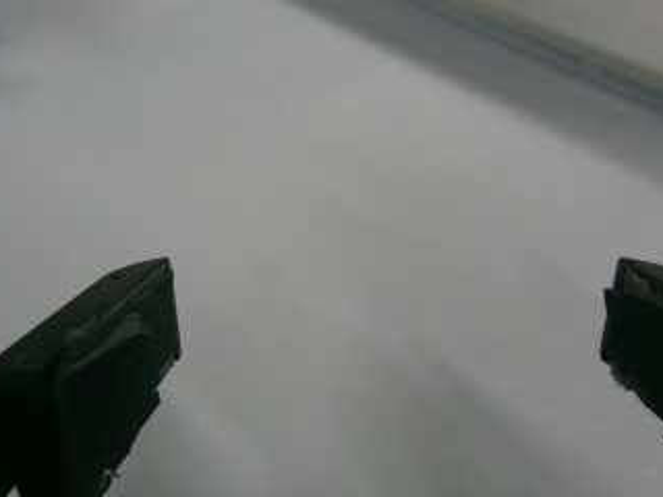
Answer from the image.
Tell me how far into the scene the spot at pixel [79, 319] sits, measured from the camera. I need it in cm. 6.9 centimeters
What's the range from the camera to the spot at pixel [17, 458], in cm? 6.0 centimeters
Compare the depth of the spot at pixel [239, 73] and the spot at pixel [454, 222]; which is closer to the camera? the spot at pixel [454, 222]
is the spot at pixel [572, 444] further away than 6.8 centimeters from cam yes
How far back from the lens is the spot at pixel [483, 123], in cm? 19.8 centimeters
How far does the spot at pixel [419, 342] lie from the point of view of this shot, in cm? 14.4 centimeters
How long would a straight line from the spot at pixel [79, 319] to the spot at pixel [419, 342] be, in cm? 10.2 centimeters
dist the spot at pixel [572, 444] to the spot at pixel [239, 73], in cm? 21.6 centimeters
